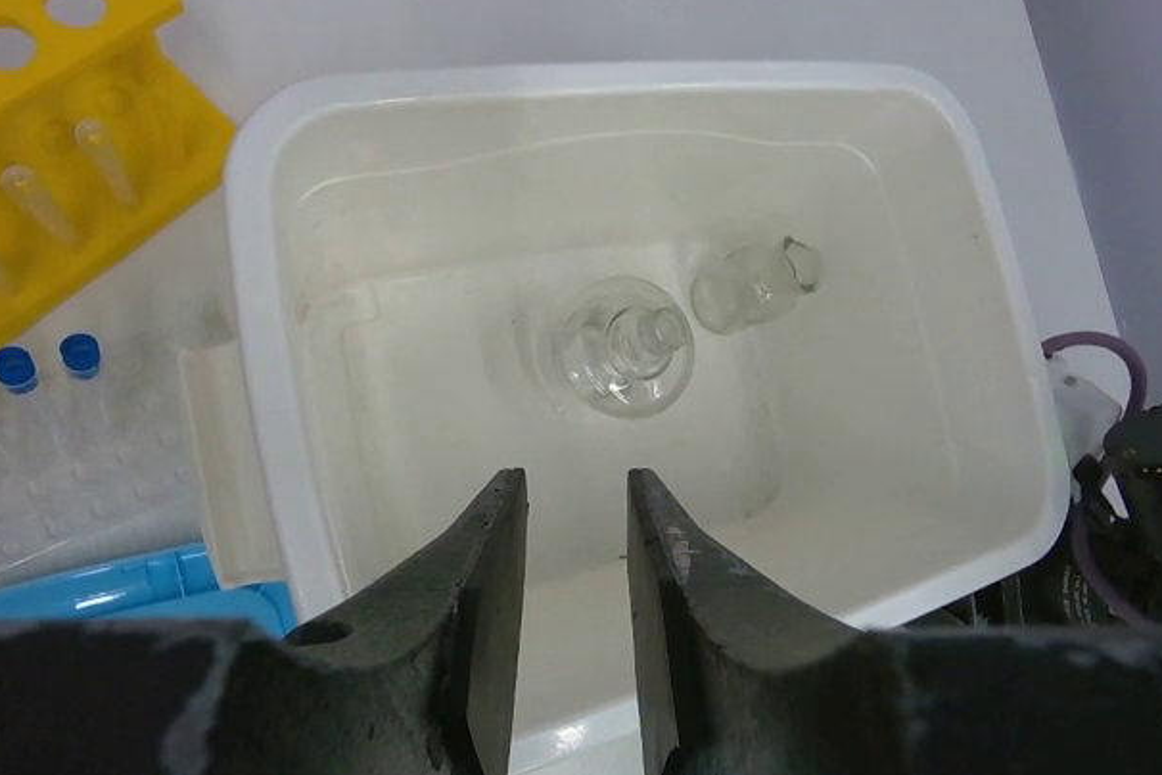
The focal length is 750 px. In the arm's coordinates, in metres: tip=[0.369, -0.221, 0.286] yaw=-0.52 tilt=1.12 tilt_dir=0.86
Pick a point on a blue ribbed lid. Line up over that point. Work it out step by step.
Blue ribbed lid: at (12, 365)
Spot straight below the gripper: (396, 524)
Offset right in the image: about -0.156 m
Offset up in the image: about 0.057 m
Image right, in the arm's axes = (cos(yaw), sin(yaw)) = (cos(-0.52), sin(-0.52)) = (0.868, -0.497)
Image up, in the arm's axes = (-sin(yaw), cos(yaw)) = (0.497, 0.868)
Move = offset right * image right + offset up * image up = -0.156 * (0.868, -0.497) + 0.057 * (0.497, 0.868) = (-0.107, 0.127) m
Goal = tip + move = (0.369, -0.221) + (-0.107, 0.127) = (0.262, -0.094) m
Distance to move = sqrt((-0.107)^2 + 0.127^2) = 0.166 m
Lined up already (within 0.02 m)? 0.166 >= 0.02, so no
